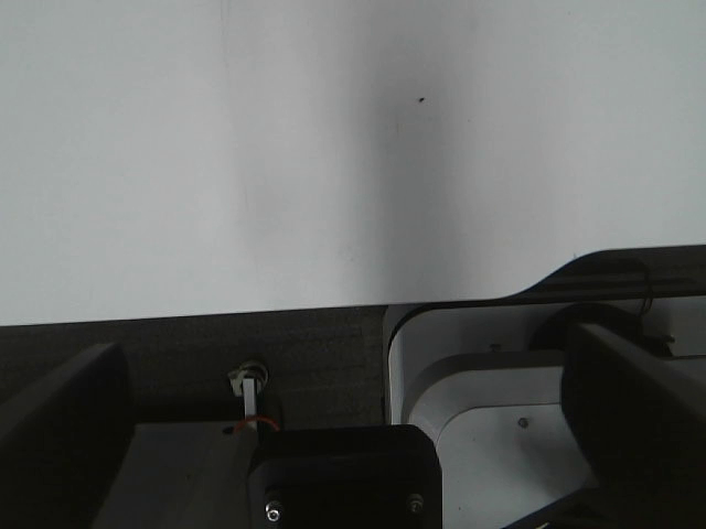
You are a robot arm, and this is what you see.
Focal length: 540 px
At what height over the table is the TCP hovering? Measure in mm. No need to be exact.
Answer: 175
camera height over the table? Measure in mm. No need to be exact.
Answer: 288
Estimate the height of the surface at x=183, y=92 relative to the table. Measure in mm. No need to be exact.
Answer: 0
